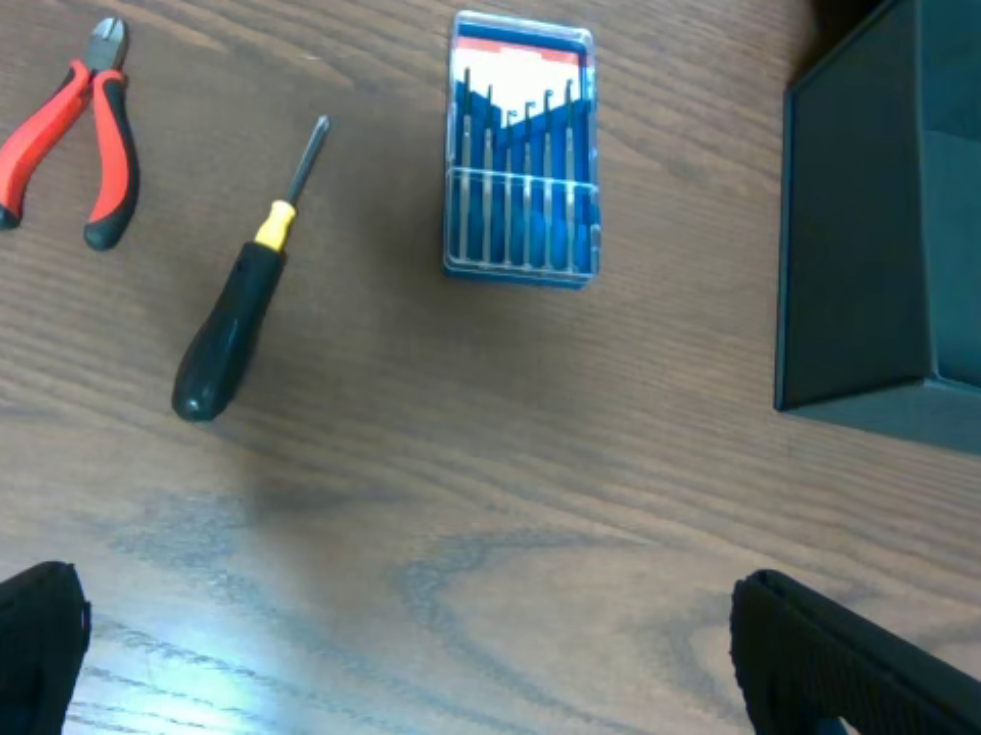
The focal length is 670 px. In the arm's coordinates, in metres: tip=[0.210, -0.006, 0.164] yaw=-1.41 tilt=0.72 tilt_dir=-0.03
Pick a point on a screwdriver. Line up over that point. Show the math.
Screwdriver: at (213, 366)
Spot straight below the gripper: (335, 561)
Offset right in the picture: about -0.051 m
Offset up in the picture: about 0.073 m
Picture right, in the arm's axes = (cos(yaw), sin(yaw)) = (cos(-1.41), sin(-1.41)) = (0.160, -0.987)
Picture up, in the arm's axes = (-sin(yaw), cos(yaw)) = (0.987, 0.160)
Move = offset right * picture right + offset up * picture up = -0.051 * (0.160, -0.987) + 0.073 * (0.987, 0.160) = (0.064, 0.062) m
Goal = tip + move = (0.210, -0.006) + (0.064, 0.062) = (0.274, 0.056) m
Distance to move = sqrt(0.064^2 + 0.062^2) = 0.089 m
Lined up before moving (within 0.02 m)? 0.089 >= 0.02, so no
